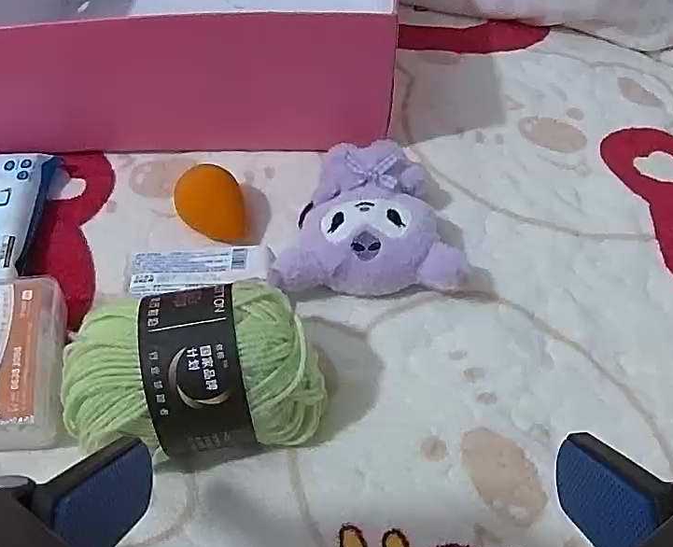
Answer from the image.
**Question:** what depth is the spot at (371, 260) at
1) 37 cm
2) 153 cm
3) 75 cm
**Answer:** 1

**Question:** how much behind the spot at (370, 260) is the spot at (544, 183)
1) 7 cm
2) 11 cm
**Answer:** 1

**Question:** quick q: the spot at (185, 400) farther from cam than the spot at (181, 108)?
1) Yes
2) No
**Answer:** 2

